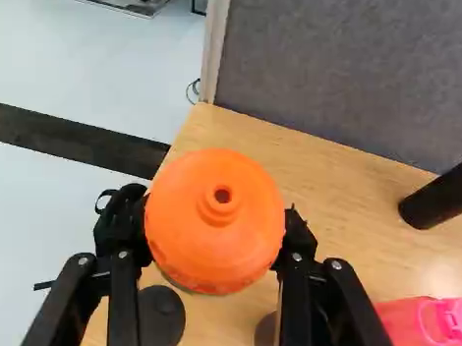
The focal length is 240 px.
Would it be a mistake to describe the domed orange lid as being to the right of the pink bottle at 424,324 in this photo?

yes

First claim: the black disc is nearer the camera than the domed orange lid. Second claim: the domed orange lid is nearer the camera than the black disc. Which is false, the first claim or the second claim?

the first claim

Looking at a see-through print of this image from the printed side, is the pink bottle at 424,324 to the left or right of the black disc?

right

